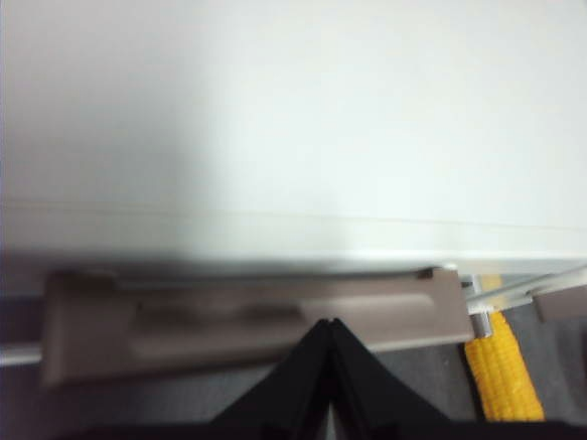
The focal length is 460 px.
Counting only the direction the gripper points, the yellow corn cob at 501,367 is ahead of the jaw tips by 8 in.
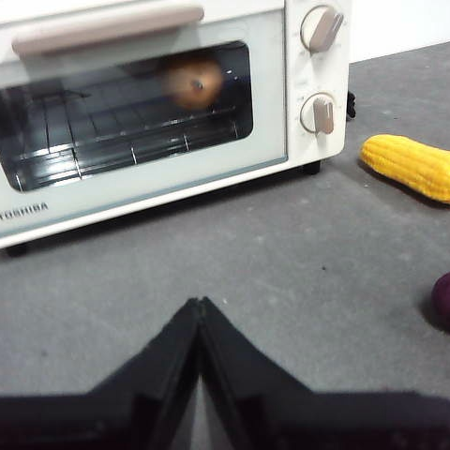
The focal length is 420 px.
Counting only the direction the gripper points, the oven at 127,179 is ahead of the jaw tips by 11 in.
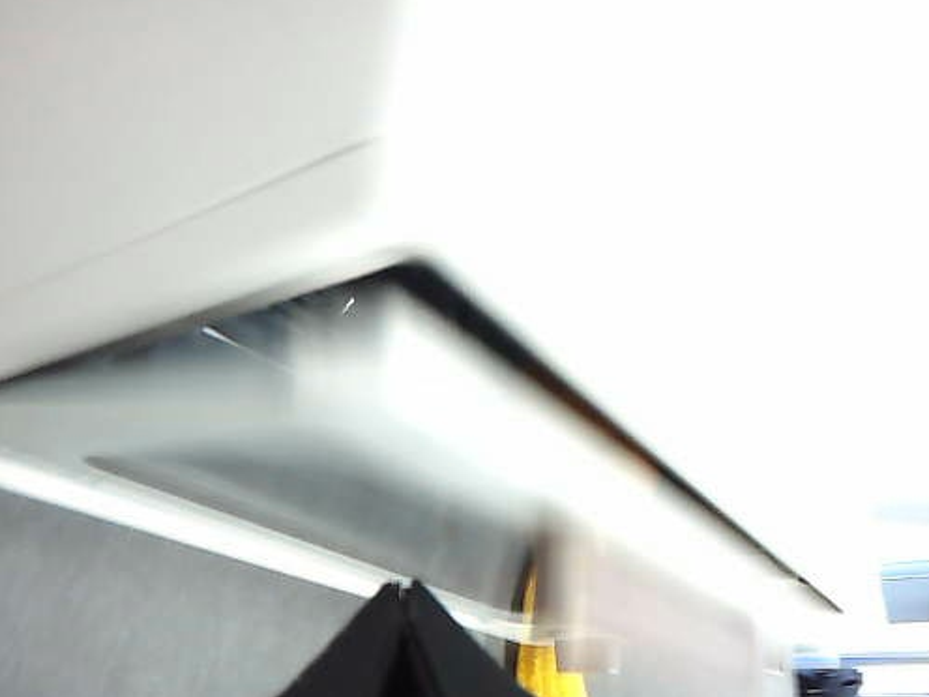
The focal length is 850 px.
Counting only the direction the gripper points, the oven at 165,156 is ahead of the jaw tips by 2 in.
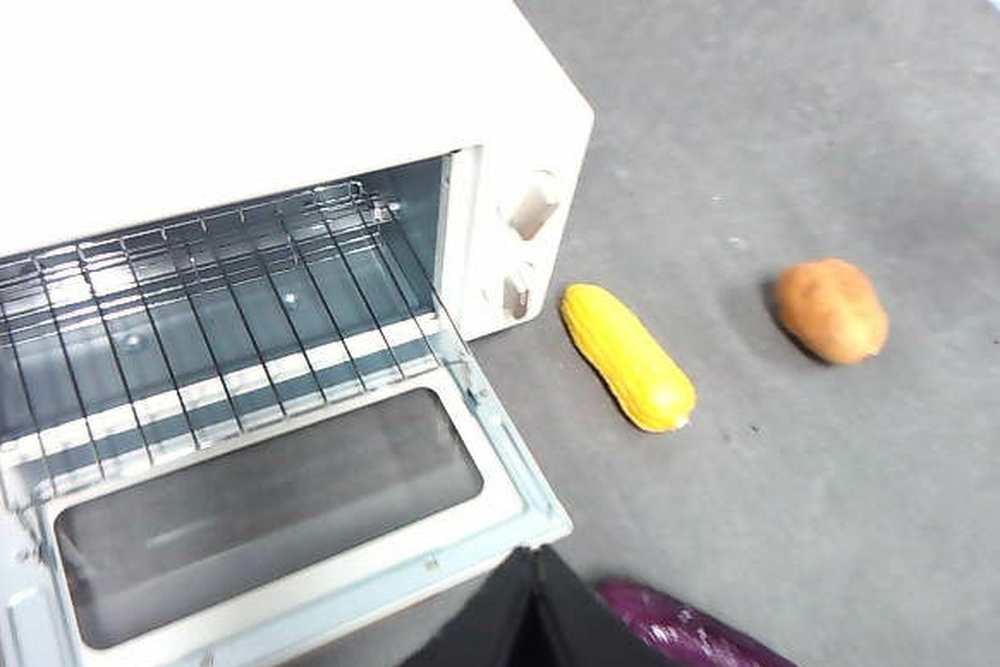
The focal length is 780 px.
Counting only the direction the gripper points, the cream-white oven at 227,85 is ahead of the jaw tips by 12 in.
